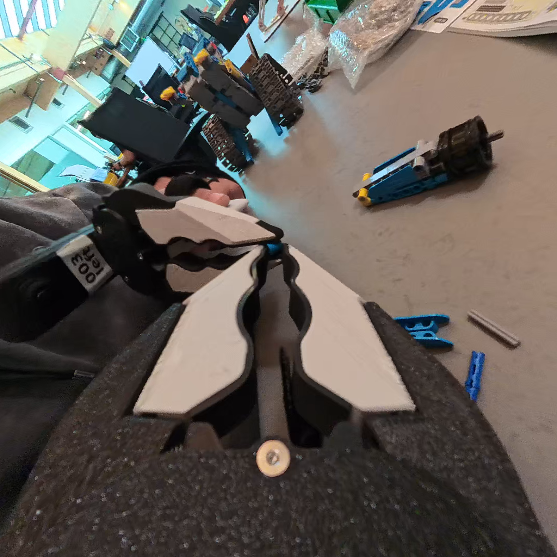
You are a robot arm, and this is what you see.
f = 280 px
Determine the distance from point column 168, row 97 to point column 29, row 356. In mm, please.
My estimate is 341 millimetres.
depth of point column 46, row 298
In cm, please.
That's 18.1 centimetres.
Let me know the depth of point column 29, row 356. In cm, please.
22.4 centimetres from the camera.
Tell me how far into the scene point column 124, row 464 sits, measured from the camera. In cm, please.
Roughly 5.4 centimetres from the viewpoint.
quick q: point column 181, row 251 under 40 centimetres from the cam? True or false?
true
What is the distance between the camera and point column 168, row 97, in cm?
It's roughly 37.3 centimetres from the lens.
